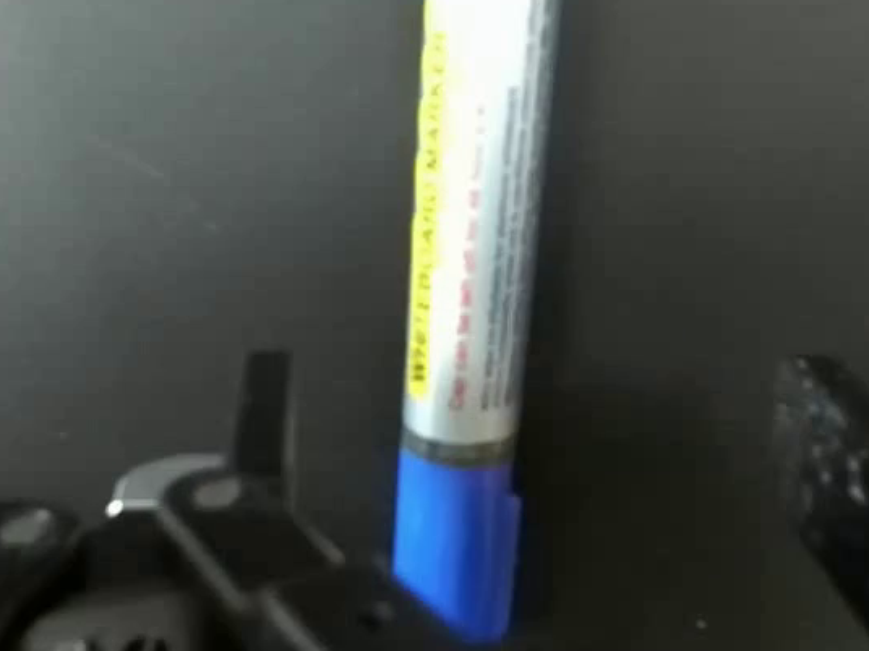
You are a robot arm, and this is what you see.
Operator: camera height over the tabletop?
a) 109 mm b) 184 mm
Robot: b
